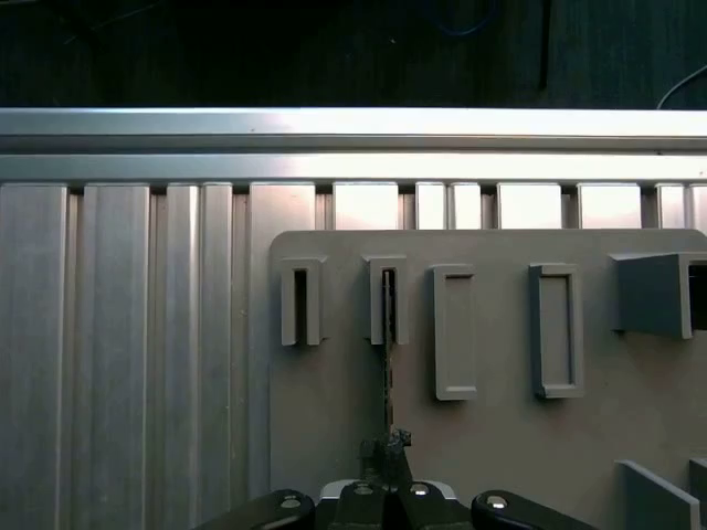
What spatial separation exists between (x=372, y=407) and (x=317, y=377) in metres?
0.029

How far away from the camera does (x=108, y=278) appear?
204 mm

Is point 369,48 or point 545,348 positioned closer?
point 545,348

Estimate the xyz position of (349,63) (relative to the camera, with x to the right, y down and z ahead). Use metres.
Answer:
(-0.006, -0.502, 1.053)

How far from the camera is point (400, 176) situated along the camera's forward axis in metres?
0.210

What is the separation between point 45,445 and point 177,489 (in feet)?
0.211

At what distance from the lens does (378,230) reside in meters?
0.203

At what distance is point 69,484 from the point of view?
0.200m

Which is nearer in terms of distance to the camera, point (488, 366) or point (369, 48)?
point (488, 366)

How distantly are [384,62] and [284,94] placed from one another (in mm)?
256

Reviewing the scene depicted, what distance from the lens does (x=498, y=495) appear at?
0.107 m

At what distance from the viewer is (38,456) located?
20.1cm

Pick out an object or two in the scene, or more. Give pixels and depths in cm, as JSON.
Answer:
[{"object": "grey fixture", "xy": [498, 441], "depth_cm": 20.0}]

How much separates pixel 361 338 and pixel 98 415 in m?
0.128

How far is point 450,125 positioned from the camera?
8.31 inches

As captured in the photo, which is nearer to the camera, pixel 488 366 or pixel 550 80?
pixel 488 366

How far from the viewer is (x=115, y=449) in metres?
0.201

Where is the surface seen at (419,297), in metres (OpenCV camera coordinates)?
(0.031, 0.012, 0.201)
